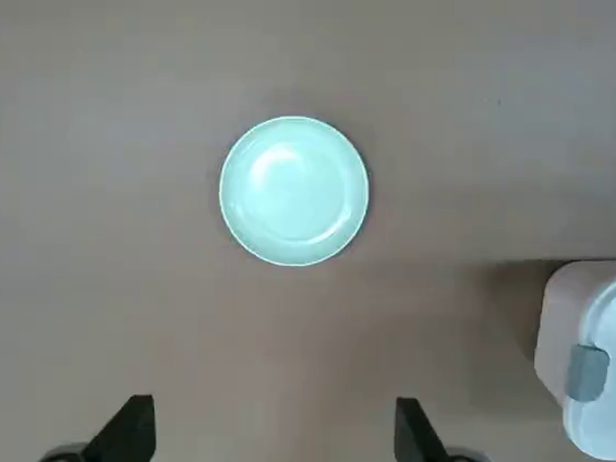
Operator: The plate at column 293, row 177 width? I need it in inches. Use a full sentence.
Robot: Measured across, the plate at column 293, row 177 comes to 7.9 in.
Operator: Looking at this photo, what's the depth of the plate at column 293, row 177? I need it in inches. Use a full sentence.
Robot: The estimated depth of the plate at column 293, row 177 from the camera is 22.8 in.
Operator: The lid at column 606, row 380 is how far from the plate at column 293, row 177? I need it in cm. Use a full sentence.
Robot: As the crow flies, the plate at column 293, row 177 to the lid at column 606, row 380 is 44.9 cm.
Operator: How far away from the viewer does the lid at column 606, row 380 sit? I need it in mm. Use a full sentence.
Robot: From where the picture was taken, the lid at column 606, row 380 is about 474 mm away.
